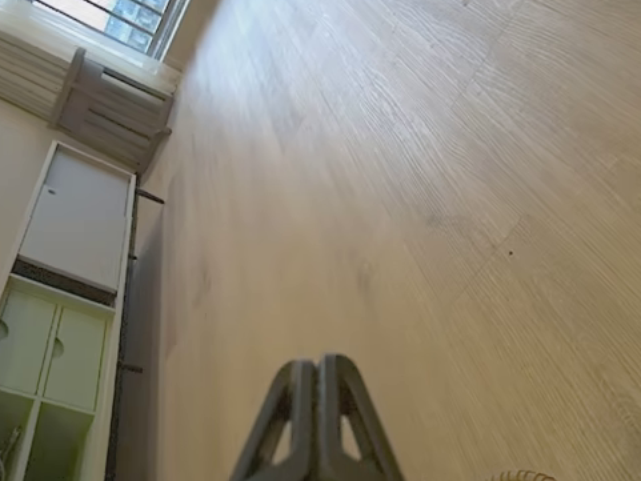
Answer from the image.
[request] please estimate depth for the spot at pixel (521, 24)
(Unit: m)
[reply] ~0.964 m
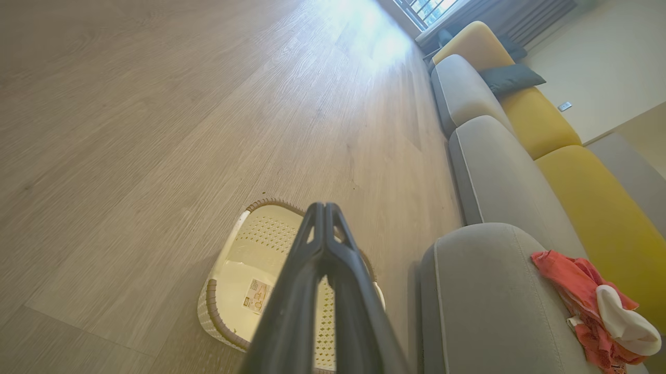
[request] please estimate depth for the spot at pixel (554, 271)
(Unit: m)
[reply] ~0.537 m
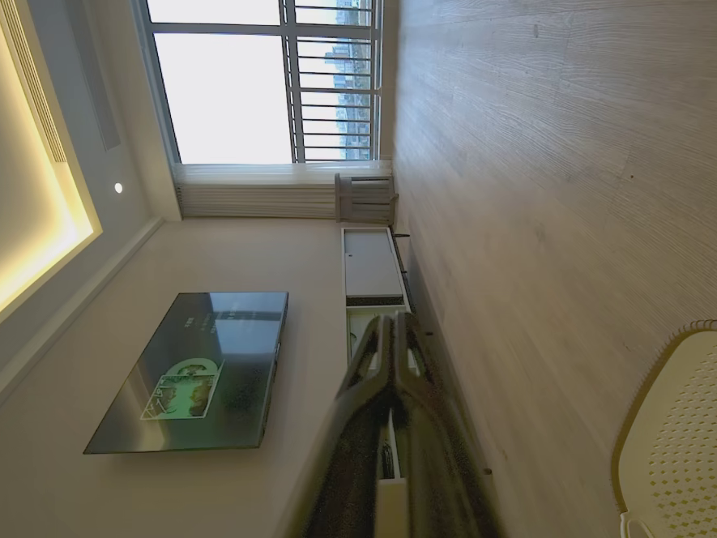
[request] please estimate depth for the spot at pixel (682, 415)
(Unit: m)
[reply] ~0.436 m
